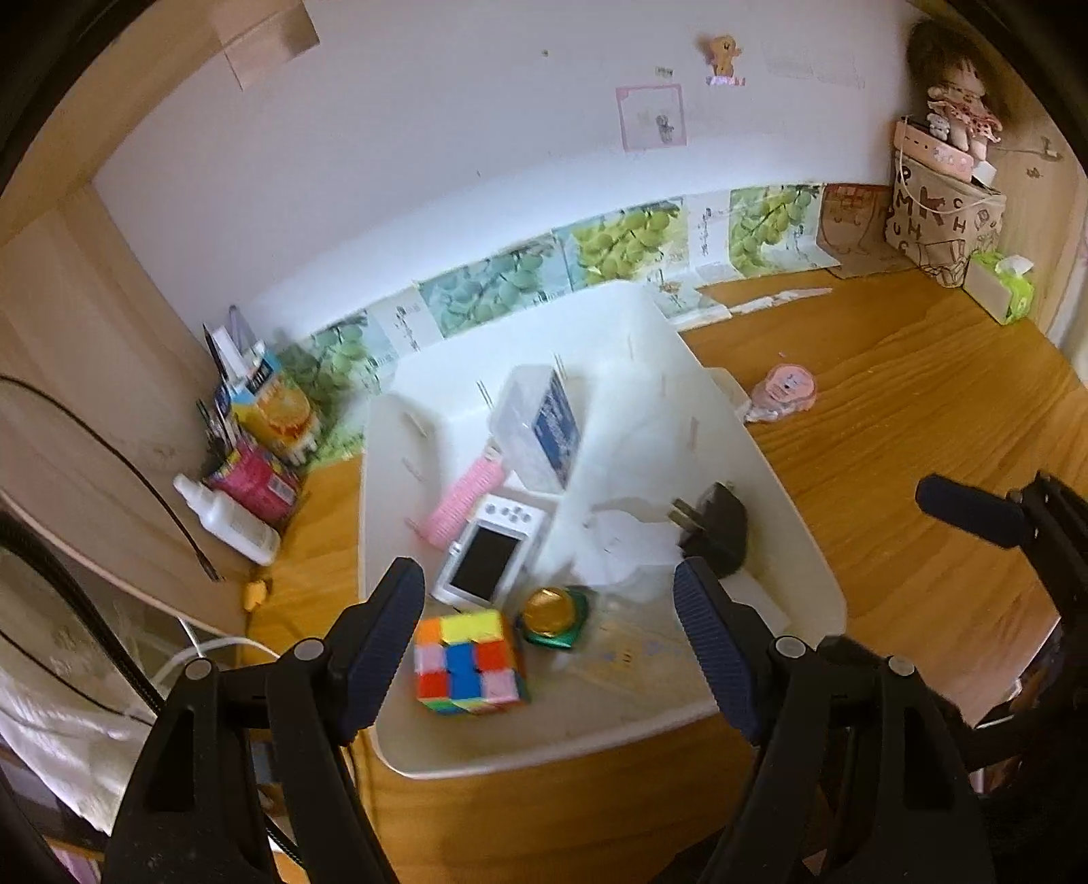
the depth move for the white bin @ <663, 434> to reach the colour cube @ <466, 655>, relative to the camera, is closer
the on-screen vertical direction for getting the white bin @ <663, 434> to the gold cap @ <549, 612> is down
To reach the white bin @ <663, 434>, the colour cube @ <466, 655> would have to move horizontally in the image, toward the right.
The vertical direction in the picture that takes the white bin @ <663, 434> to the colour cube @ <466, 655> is down.
